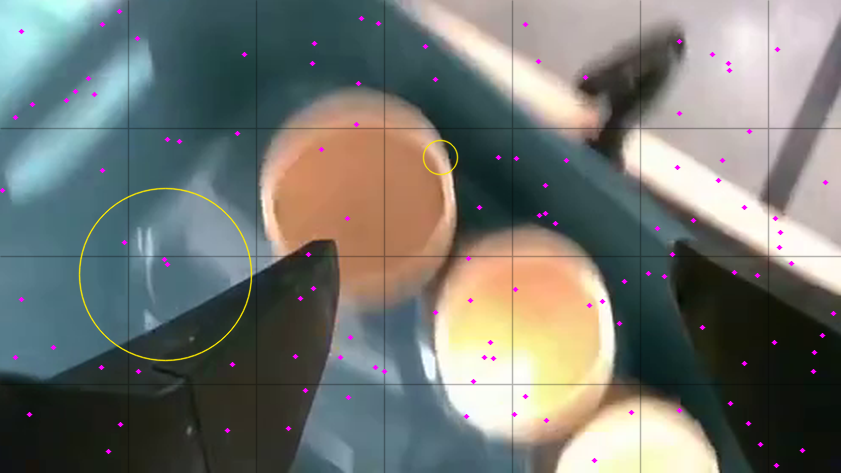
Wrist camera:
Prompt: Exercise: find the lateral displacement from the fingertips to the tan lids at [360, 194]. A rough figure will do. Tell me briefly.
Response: Maybe 41 mm to the left.

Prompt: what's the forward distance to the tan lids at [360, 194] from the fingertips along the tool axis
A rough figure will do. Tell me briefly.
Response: The tan lids at [360, 194] are 60 mm ahead.

